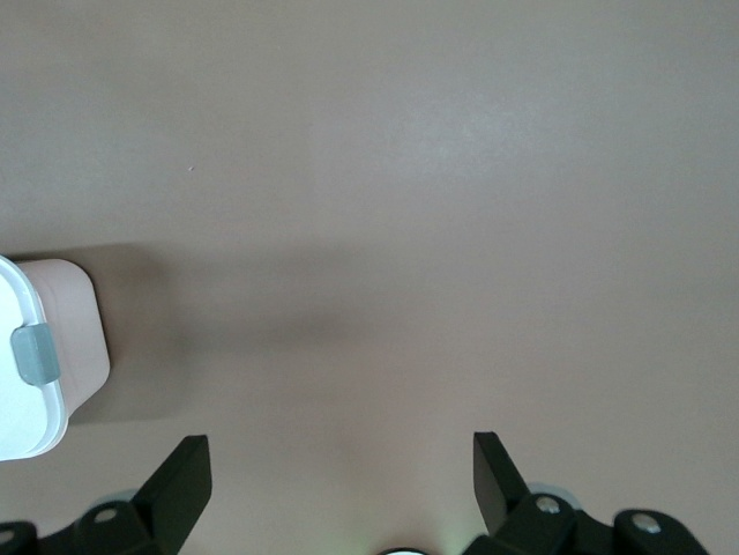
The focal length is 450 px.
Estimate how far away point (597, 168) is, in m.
0.561
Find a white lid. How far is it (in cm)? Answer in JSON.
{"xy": [31, 401], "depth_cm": 48.5}
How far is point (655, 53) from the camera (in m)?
0.531
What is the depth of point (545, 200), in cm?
57.3
